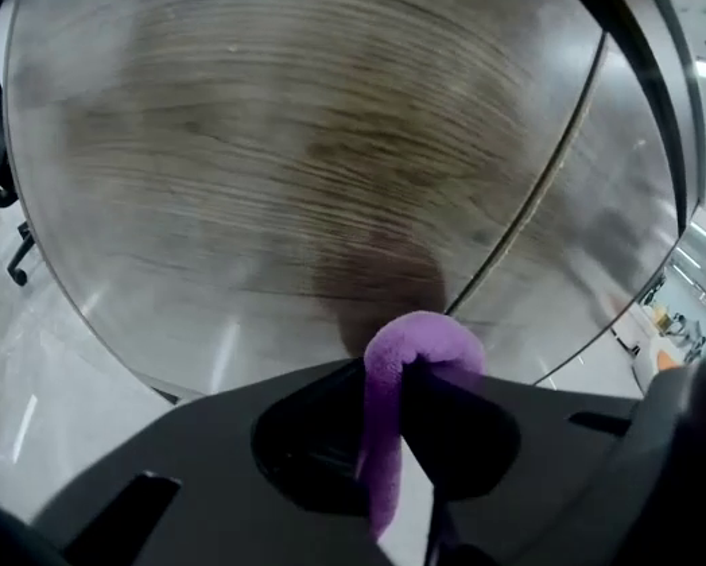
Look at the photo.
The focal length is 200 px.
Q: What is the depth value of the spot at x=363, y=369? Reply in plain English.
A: The camera is 10 centimeters from the spot at x=363, y=369.
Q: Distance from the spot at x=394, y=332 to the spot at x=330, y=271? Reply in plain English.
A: Around 4 centimeters.
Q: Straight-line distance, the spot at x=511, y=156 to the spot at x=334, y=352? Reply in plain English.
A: Best guess: 16 centimeters.
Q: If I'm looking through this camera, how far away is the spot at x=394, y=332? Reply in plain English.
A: Its depth is about 10 centimeters.
